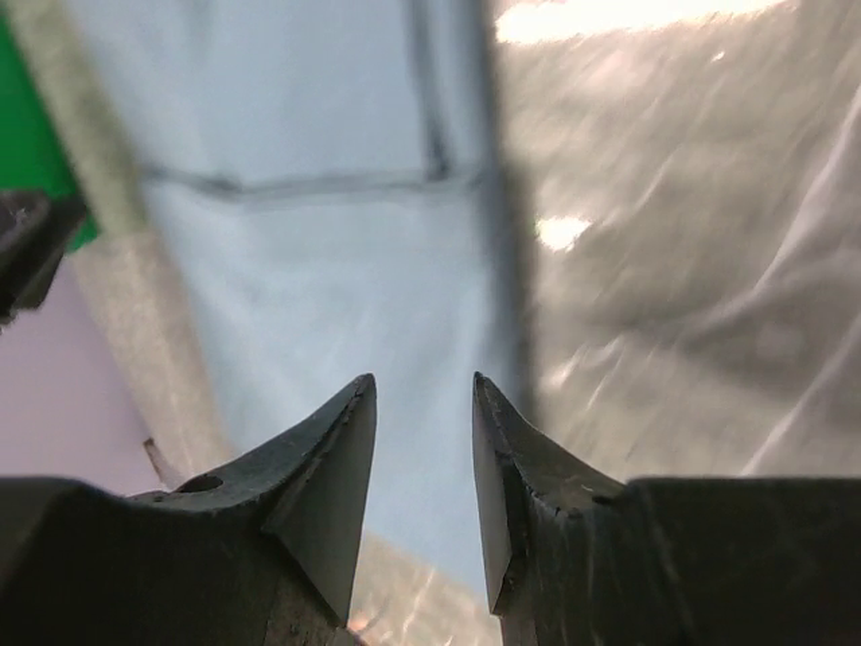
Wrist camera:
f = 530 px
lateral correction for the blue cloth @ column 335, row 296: left: 5 cm
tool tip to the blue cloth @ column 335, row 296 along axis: 9 cm
